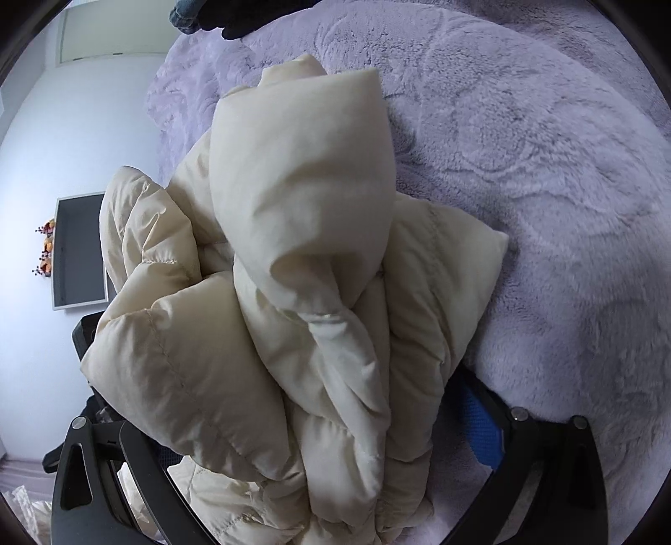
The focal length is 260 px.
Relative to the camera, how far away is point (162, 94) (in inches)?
21.20

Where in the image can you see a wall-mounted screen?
(79,251)

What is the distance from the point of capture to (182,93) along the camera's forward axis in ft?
1.628

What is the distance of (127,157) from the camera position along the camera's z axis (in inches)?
53.06

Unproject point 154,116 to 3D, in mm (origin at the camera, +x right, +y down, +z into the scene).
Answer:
(-627, -604, 610)

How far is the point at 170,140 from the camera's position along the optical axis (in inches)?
25.44

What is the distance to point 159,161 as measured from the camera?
814 mm

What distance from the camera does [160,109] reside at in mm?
580

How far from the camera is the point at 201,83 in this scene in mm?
379

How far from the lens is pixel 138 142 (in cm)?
133.6
